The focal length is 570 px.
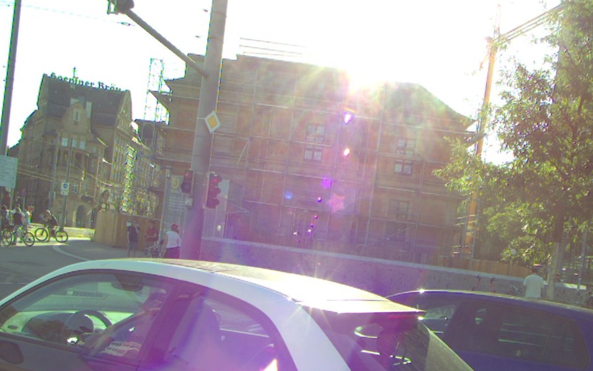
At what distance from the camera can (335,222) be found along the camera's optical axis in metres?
37.4

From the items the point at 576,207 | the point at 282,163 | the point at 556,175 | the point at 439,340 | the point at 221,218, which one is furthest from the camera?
the point at 282,163

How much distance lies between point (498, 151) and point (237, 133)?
30.1m

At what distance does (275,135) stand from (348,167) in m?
5.22

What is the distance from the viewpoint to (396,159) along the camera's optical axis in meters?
38.1

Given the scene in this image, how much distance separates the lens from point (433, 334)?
108 inches

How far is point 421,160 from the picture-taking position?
37.4 meters

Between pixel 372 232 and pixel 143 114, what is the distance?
16720 millimetres

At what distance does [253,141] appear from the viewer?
126ft

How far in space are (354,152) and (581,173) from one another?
2916cm

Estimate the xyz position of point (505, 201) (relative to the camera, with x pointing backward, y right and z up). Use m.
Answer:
(-10.33, 3.79, -0.28)

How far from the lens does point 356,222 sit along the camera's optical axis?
38020 mm

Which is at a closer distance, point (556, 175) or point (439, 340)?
point (439, 340)

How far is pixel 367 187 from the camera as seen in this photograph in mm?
38054

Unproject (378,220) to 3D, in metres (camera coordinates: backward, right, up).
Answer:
(-37.31, 5.40, -2.21)

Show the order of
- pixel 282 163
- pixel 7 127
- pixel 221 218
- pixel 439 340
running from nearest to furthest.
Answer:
pixel 439 340
pixel 7 127
pixel 221 218
pixel 282 163

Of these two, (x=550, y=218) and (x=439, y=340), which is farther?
(x=550, y=218)

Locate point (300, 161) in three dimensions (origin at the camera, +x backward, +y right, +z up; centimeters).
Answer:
(-3789, 28, 151)

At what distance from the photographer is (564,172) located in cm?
908

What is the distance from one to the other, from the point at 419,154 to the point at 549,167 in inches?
1127

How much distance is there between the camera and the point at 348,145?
3795 cm

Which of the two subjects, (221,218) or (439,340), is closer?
(439,340)

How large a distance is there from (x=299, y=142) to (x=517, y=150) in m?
27.5
